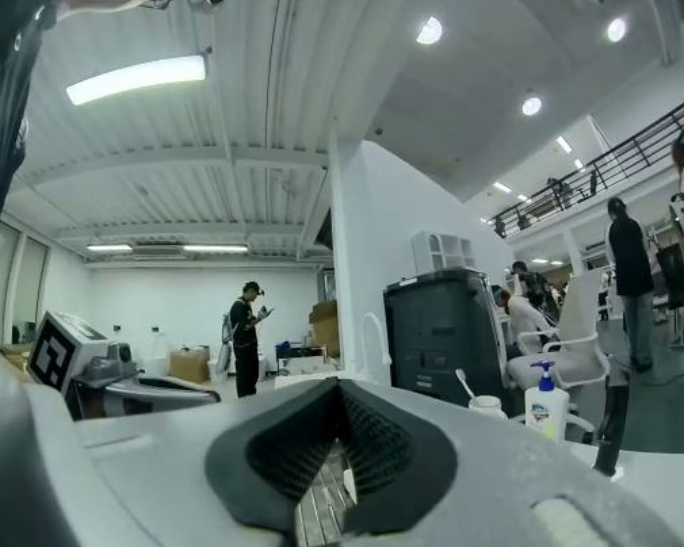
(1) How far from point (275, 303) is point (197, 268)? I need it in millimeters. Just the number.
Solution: 1968
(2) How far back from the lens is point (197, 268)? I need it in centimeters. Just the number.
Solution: 399.7
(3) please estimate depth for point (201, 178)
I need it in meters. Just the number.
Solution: 2.129
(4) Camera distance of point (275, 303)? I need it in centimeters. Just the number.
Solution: 431.7
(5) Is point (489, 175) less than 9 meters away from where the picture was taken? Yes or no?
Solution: Yes.
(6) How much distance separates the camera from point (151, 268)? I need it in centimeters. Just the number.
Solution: 364.3
